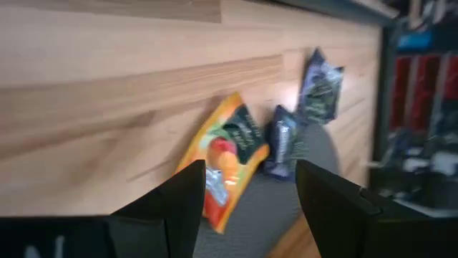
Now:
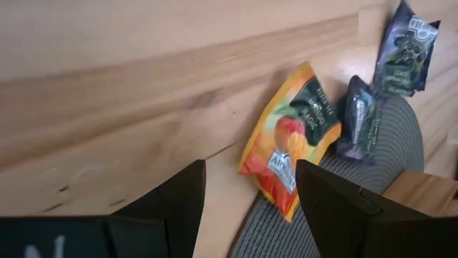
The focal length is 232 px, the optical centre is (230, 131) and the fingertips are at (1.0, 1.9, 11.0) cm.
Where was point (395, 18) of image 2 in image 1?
[312, 61]
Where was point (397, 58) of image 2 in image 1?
[314, 92]
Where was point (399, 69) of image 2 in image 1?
[316, 101]
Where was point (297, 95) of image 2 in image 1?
[229, 119]
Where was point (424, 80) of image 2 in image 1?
[335, 112]
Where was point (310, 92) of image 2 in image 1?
[240, 117]
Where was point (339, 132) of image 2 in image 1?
[267, 152]
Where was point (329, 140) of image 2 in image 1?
[257, 159]
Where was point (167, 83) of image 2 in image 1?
[108, 103]
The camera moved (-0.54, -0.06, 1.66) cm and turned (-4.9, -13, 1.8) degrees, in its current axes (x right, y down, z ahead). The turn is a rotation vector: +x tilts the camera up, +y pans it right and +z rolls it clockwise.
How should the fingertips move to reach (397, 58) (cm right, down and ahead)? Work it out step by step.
Match in image 1: (314, 92)
Lens distortion: small, but there's too little parallax to triangulate reliably
Depth: about 20.3 cm
Right of the camera: about 14.8 cm
Down from the camera: about -6.4 cm
Offset = (right, down, depth) - fingertips = (14.8, -6.4, 20.3) - (1.0, 1.9, 11.0) = (13.8, -8.3, 9.3) cm
Between the fingers? no
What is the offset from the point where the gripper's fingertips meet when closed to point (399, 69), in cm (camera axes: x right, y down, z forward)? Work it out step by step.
Match in image 1: (316, 101)
Lens distortion: small, but there's too little parallax to triangulate reliably
Depth: about 20.8 cm
Right of the camera: about 15.3 cm
Down from the camera: about -5.6 cm
Offset = (right, down, depth) - fingertips = (15.3, -5.6, 20.8) - (1.0, 1.9, 11.0) = (14.3, -7.5, 9.8) cm
Between the fingers? no
